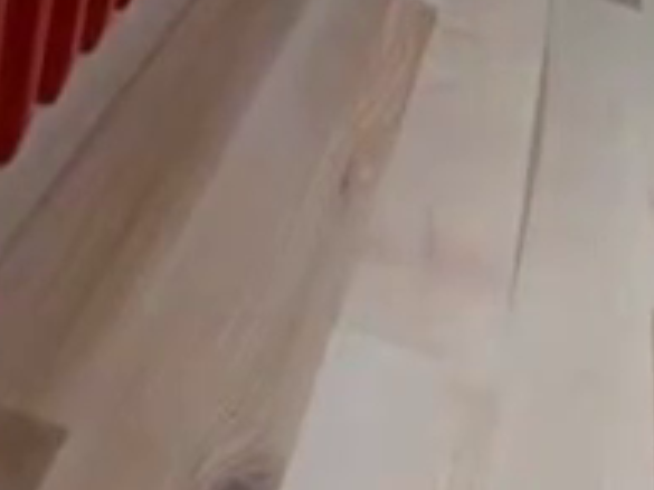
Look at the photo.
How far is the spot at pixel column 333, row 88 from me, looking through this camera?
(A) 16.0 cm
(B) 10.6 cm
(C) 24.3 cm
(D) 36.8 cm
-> D
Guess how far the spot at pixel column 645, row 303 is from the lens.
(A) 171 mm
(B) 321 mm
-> B
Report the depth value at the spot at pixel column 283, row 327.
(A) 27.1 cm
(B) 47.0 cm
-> A
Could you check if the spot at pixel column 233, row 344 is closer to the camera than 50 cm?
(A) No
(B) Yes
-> B
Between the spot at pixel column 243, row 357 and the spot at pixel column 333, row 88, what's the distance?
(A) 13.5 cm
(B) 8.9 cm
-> A
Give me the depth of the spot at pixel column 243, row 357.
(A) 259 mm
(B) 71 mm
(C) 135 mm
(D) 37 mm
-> A
